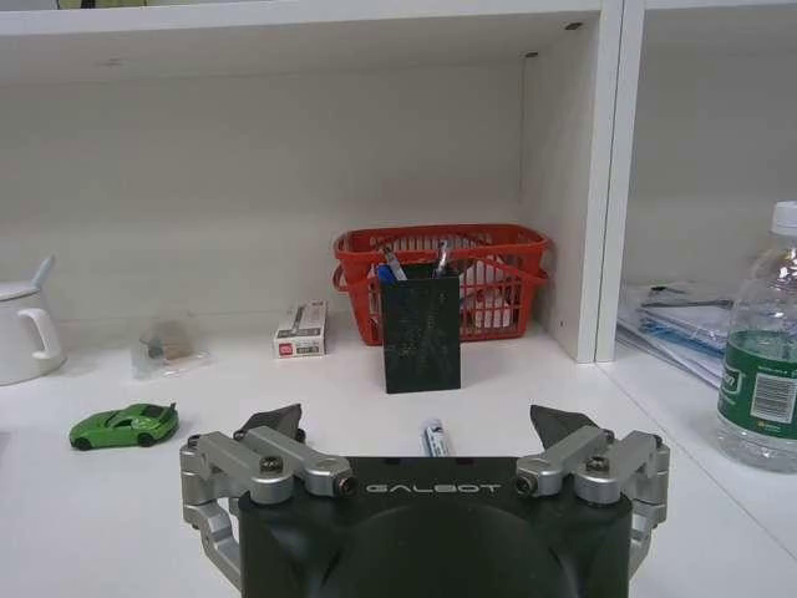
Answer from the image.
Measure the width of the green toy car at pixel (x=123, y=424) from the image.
0.030 m

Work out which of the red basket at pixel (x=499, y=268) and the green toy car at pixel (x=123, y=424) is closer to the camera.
the green toy car

